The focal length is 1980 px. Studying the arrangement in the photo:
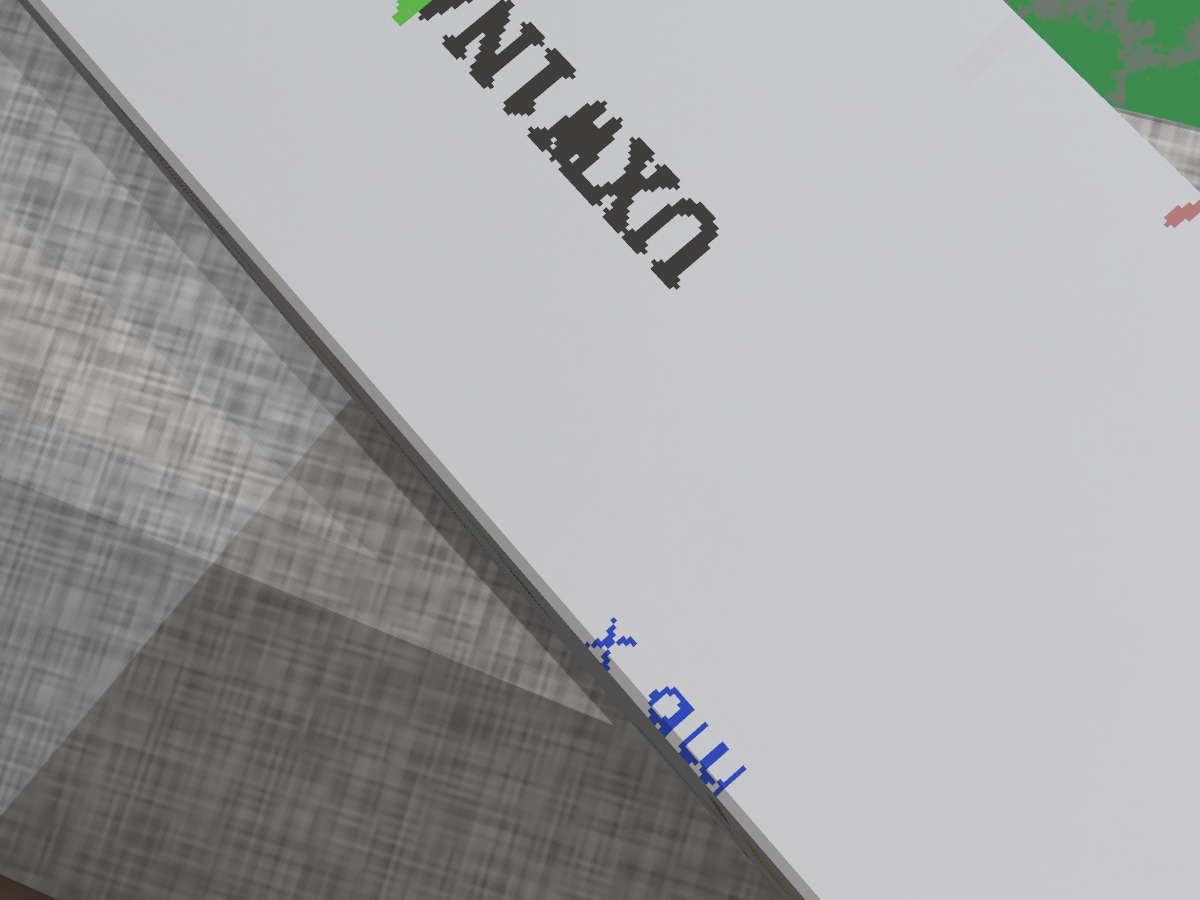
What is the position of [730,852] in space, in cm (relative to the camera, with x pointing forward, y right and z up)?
(41.6, 2.7, -8.4)

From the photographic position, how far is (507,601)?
0.432 meters

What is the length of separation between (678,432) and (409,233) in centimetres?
2.6

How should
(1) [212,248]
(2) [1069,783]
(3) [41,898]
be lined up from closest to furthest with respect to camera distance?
(2) [1069,783] < (3) [41,898] < (1) [212,248]

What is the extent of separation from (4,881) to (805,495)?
12.67 inches

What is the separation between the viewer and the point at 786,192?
0.491ft

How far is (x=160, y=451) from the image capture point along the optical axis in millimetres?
446

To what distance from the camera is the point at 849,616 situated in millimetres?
142

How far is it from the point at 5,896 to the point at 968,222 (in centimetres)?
31.2

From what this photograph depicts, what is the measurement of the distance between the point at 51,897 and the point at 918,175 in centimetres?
33.1

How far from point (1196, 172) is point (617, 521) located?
1.080ft

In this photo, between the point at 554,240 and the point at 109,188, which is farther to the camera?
the point at 109,188

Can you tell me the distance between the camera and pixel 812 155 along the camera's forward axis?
150mm

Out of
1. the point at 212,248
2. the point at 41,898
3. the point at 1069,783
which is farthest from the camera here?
the point at 212,248

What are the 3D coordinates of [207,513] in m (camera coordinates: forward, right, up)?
(0.442, -0.087, -0.014)

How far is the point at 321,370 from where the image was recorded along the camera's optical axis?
447 mm

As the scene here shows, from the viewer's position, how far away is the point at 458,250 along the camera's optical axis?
15.1 cm

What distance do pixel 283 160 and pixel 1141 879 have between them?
83 mm

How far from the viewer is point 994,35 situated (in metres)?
0.151

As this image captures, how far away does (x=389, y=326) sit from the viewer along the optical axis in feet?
0.492

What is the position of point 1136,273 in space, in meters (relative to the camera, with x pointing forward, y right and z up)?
(0.146, 0.039, 0.013)

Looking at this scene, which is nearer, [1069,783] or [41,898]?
[1069,783]
